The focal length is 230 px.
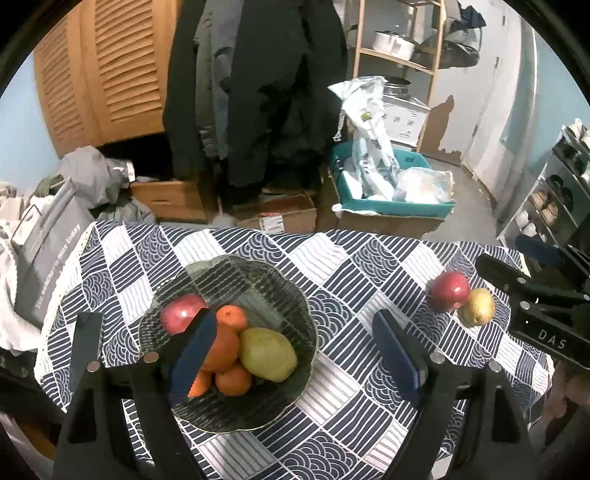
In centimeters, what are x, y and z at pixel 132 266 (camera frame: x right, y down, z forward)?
(-30.2, 3.3, 34.6)

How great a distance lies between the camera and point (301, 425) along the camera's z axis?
218 mm

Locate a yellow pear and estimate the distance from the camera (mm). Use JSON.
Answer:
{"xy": [269, 355], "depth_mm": 232}

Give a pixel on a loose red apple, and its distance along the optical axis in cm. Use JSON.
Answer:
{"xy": [448, 290], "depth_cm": 29.7}

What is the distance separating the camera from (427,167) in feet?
2.073

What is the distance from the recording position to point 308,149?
582mm

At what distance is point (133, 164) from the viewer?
2.373 ft

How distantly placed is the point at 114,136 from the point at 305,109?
66.1 centimetres

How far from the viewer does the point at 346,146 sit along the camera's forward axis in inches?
24.52

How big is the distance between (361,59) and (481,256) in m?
0.981

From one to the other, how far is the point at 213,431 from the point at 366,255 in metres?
0.348

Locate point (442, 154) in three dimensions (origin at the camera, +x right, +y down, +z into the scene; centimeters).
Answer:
(122.8, -77.8, 145.3)

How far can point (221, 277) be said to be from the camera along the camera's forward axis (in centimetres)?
34.5

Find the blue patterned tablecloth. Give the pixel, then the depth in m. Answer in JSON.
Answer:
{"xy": [350, 270], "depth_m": 0.350}

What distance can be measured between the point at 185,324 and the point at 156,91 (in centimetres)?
63.7

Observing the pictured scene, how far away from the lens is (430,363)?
6.5cm

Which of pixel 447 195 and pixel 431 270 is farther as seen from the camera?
pixel 447 195

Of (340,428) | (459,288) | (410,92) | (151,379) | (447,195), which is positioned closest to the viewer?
(151,379)

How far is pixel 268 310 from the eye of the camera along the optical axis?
32.4 centimetres

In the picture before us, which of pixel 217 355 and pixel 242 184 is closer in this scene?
pixel 217 355

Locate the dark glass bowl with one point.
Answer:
(295, 295)
